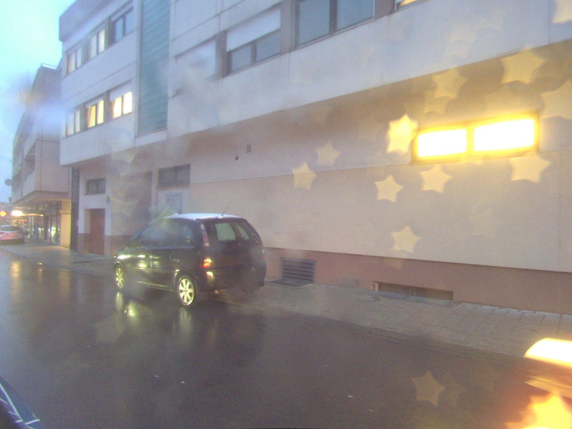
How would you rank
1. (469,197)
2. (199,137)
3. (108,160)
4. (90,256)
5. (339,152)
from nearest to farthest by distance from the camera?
(469,197) < (339,152) < (199,137) < (108,160) < (90,256)

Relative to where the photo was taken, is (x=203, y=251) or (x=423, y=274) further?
(x=423, y=274)

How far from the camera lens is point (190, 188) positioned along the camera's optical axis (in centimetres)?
1181

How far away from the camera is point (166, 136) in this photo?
11.4 metres

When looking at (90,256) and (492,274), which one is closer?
(492,274)

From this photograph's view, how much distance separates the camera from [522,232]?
5836 millimetres

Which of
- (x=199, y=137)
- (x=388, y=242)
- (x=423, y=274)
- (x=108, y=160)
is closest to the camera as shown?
(x=423, y=274)

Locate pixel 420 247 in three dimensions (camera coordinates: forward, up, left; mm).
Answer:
(6880, -614, -2608)

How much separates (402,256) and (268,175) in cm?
416

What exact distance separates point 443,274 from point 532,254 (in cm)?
145

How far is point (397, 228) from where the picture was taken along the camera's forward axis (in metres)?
7.21

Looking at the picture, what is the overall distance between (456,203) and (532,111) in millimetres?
1849

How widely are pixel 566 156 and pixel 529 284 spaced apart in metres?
2.03

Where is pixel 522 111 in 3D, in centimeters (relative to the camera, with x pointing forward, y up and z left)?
(593, 166, -394)

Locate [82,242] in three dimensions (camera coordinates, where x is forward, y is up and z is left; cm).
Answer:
(1760, -136, 1003)

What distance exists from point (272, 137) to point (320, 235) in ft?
9.69

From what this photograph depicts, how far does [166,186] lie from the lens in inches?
513

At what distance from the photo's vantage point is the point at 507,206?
5.98 meters

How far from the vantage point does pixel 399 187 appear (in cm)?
721

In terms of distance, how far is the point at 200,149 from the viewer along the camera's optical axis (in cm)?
1157

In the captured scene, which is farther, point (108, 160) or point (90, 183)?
point (90, 183)

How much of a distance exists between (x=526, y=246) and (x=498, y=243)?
1.31 ft

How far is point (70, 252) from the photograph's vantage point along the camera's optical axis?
21.1 m
